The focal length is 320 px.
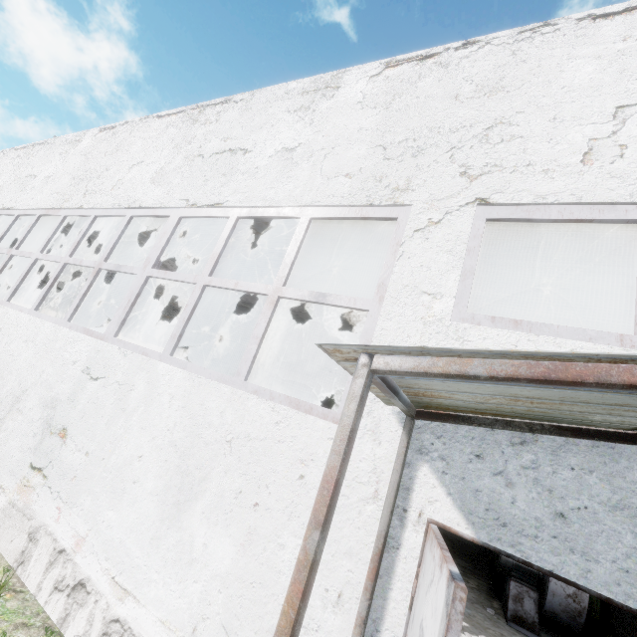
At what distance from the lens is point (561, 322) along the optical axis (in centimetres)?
828

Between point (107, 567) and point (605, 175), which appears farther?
point (107, 567)

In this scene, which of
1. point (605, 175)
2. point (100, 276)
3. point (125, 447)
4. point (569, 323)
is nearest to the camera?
point (605, 175)

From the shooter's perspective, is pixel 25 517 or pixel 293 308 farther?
pixel 293 308

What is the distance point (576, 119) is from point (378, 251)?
4.96 meters

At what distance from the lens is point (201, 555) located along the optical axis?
2887 millimetres

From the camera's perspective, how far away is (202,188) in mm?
5410

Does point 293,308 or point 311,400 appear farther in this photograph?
point 293,308

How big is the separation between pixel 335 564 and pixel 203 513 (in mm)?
1367

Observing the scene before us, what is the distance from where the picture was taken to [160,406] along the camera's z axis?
12.5 feet

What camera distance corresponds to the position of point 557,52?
11.9 ft

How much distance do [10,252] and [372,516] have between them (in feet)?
32.6

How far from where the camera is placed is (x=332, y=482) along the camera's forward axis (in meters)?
1.24

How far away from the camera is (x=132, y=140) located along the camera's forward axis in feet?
24.4

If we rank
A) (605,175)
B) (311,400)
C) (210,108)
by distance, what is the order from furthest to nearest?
(311,400)
(210,108)
(605,175)

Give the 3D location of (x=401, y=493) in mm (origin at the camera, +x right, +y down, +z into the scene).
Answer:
(647, 1360, 2480)

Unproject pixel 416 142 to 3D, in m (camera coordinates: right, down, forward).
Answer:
(1.21, -2.16, 3.92)

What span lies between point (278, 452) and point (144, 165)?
6.61 meters

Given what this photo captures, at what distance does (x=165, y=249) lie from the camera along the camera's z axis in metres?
5.27

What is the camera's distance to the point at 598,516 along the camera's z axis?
6.61ft

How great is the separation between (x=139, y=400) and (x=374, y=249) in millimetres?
6098

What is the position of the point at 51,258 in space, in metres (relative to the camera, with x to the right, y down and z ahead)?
(-5.60, -1.26, 6.68)

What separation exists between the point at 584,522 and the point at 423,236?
8.51 ft
